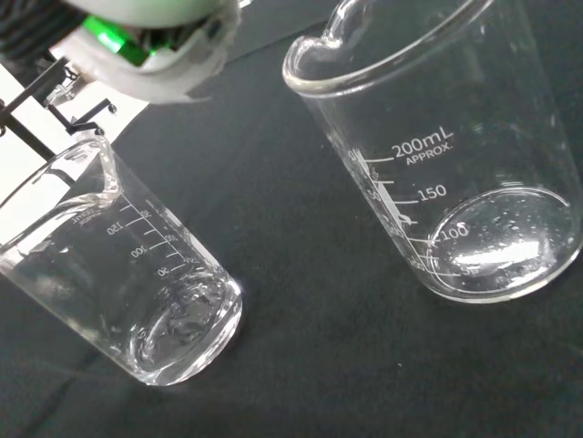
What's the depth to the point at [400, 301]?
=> 22 centimetres
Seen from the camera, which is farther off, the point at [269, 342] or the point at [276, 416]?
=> The point at [269, 342]
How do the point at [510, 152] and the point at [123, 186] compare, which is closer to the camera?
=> The point at [510, 152]
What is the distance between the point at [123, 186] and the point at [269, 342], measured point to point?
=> 9 centimetres
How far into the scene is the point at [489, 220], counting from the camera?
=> 18 centimetres
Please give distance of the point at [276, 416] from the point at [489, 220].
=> 10 centimetres
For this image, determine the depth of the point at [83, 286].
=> 22 centimetres
